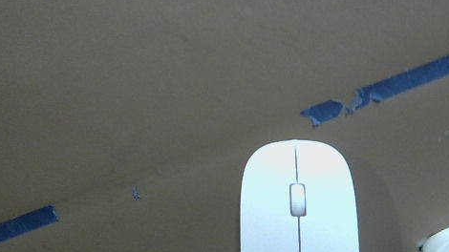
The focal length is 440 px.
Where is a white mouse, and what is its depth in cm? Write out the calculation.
Location: (299, 220)
Opposite edges: (241, 225), (357, 223)
Span in pixels = √((357 − 241)² + (225 − 223)²) = 116 px
Physical span ≈ 5.5 cm
Depth = focal length × physical span ÷ span in pixels = 440 × 5.5 ÷ 116 = 20.9 cm
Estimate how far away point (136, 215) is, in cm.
23.9
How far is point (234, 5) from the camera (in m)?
0.232
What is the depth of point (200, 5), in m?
0.232
